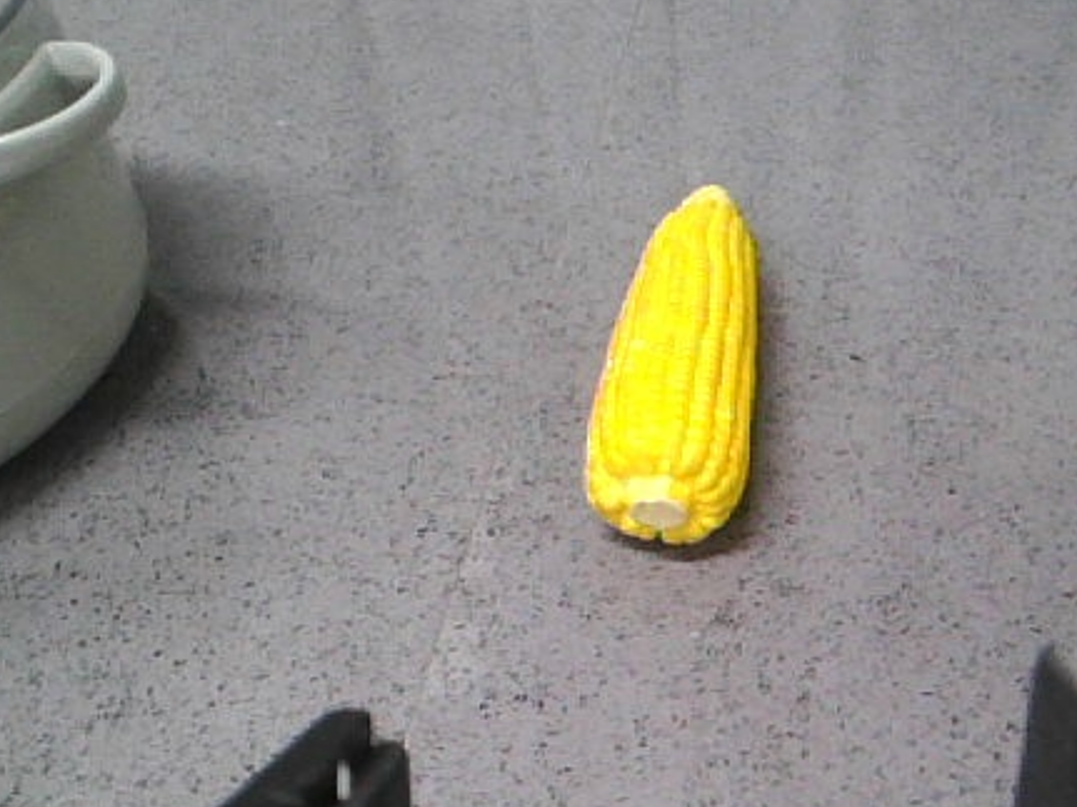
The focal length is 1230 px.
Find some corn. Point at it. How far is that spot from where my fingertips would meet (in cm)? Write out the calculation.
Where the fingertips would meet: at (713, 788), depth: about 11.7 cm
Corn: at (670, 418), depth: about 37.1 cm
Ahead = object depth - fingertip depth = 37.1 - 11.7 = 25.4 cm
Right of the fingertips: about -0.6 cm
Down from the fingertips: about -4.2 cm
Distance = sqrt(ahead^2 + right^2 + down^2) = sqrt(25.4^2 + (-0.6)^2 + (-4.2)^2) = 25.8 cm
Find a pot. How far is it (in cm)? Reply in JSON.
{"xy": [16, 206], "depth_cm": 37.1}
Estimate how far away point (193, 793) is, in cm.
33.0
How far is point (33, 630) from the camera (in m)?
0.371
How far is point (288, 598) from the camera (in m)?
0.379
